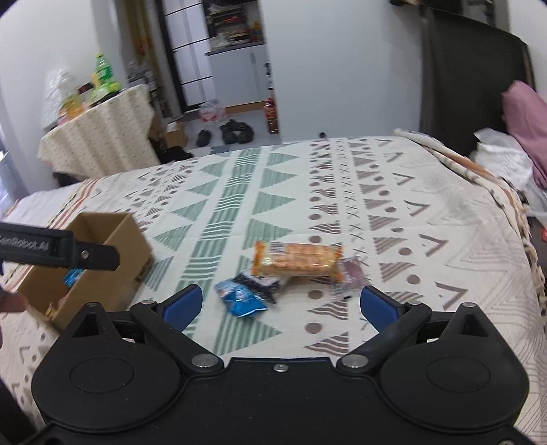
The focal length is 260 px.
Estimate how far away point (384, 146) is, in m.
0.542
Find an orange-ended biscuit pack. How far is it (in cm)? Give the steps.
Position in the image: (274, 258)
Edge pixels: (253, 258), (337, 263)
Size in pixels = sqrt((337 - 253)**2 + (263 - 258)**2) = 84 px
Real size ~ 9.6 cm
Depth = focal length * real size / size in pixels = 260 * 9.6 / 84 = 29.7 cm
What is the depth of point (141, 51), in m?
2.402
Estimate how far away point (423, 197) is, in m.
0.387
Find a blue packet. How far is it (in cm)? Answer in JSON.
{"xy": [238, 299], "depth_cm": 27.5}
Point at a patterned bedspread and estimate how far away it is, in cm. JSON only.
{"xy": [430, 237], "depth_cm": 32.2}
